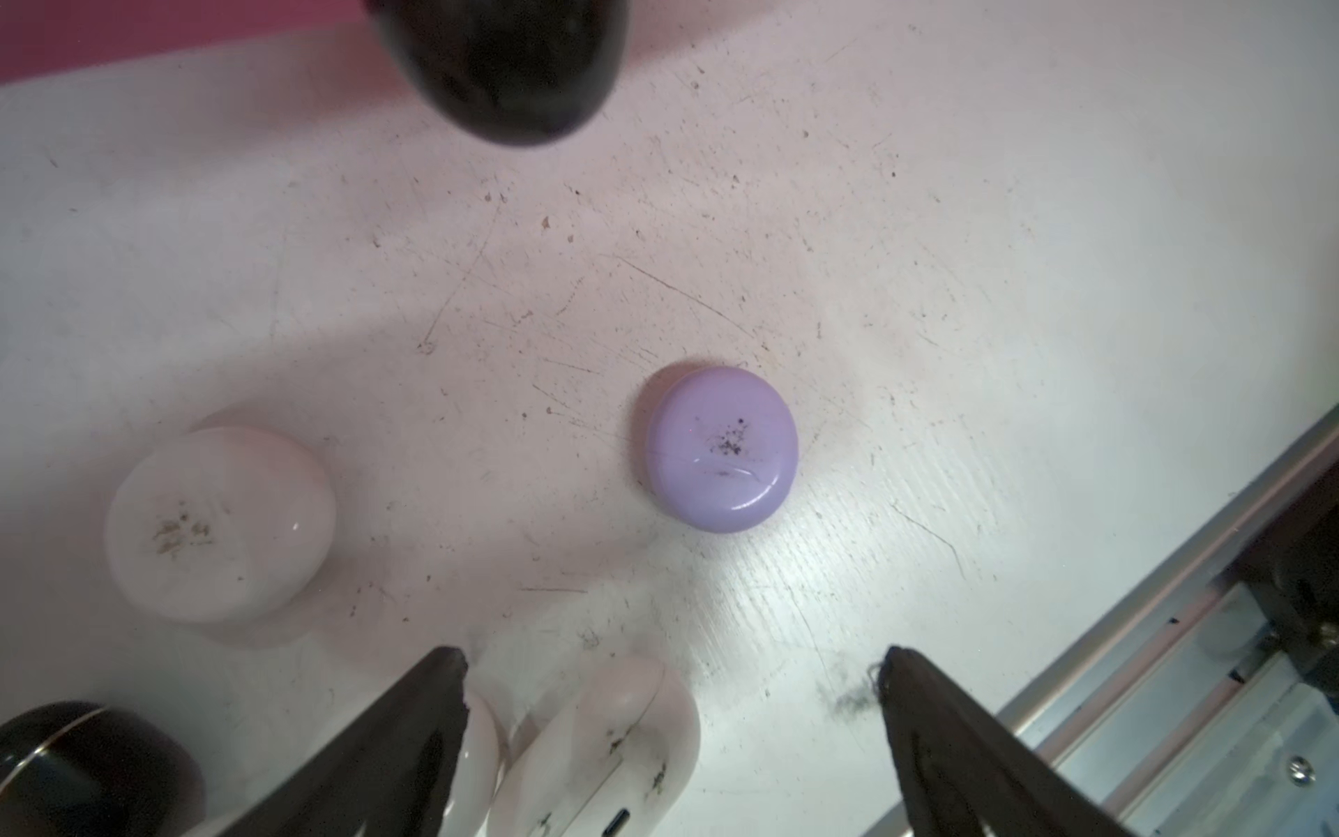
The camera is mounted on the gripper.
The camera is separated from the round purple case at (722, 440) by 5.5 in.
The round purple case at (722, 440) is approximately 1.8 in in width.
